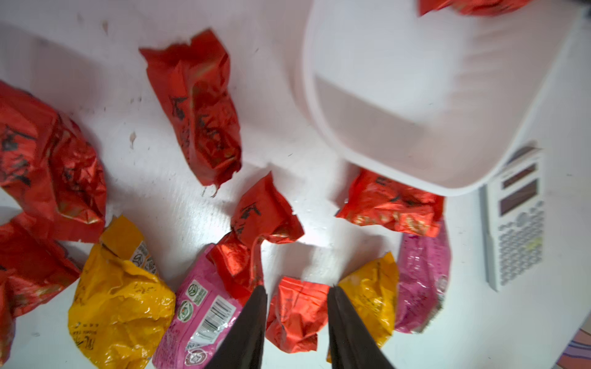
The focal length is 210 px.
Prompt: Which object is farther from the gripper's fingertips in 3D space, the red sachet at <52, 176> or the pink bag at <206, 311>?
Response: the red sachet

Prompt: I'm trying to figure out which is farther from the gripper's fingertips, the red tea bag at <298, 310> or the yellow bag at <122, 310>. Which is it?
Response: the yellow bag

